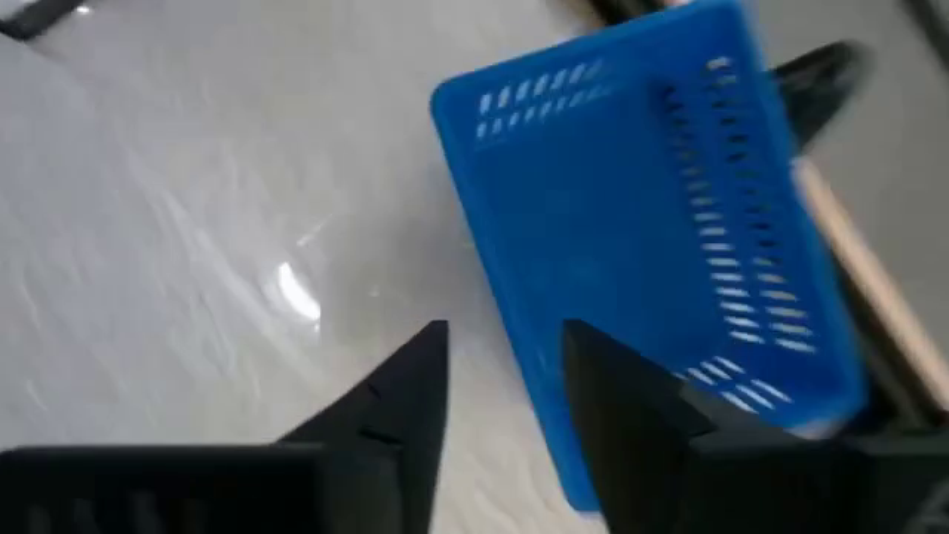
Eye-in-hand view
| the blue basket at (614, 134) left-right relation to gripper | Right. |
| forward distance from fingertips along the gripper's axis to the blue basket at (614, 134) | 11.7 centimetres. |
